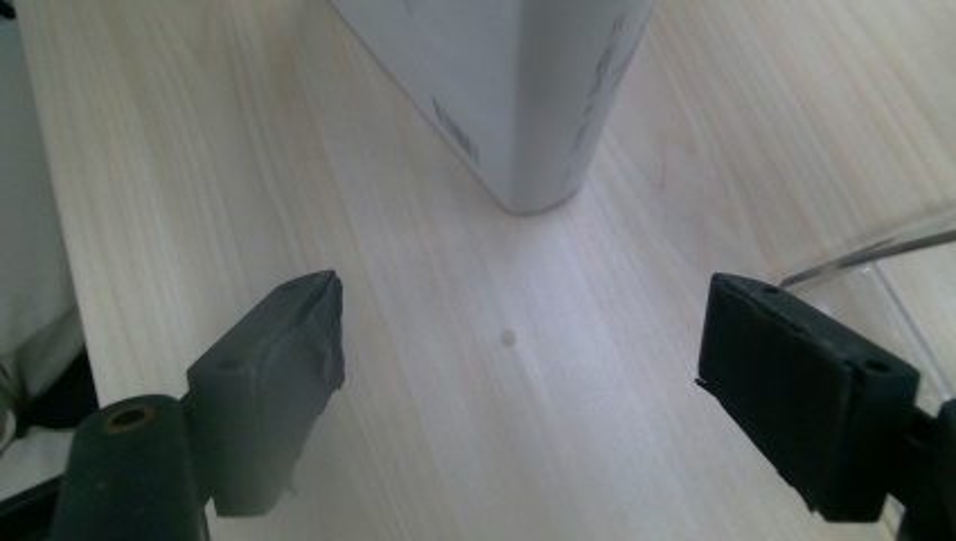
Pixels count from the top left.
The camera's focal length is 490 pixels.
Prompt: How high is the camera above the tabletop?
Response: 19.3 centimetres.

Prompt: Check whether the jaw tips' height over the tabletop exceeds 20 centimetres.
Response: No.

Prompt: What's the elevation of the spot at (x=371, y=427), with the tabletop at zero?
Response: 0.0 centimetres.

